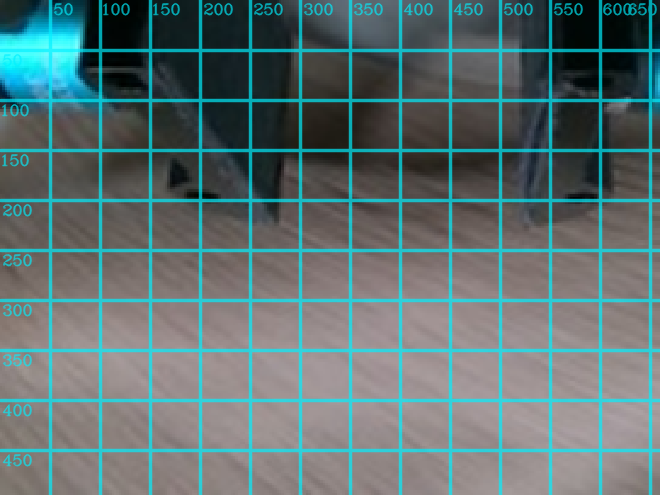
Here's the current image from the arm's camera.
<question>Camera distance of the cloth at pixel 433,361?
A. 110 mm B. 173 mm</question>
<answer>B.</answer>
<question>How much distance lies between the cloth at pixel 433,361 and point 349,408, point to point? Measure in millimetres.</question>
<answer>19 mm</answer>
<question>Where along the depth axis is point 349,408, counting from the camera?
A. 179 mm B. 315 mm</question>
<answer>A.</answer>
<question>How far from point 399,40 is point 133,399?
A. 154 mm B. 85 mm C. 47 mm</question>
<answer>B.</answer>
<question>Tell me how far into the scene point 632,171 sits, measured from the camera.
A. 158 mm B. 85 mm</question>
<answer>A.</answer>
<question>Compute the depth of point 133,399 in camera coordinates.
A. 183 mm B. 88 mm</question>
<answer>A.</answer>
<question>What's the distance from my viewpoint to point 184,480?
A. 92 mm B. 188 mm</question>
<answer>B.</answer>
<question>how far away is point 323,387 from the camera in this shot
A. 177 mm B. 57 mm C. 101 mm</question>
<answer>A.</answer>
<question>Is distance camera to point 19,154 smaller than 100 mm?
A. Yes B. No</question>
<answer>B.</answer>
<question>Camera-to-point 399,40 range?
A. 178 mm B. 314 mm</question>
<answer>A.</answer>
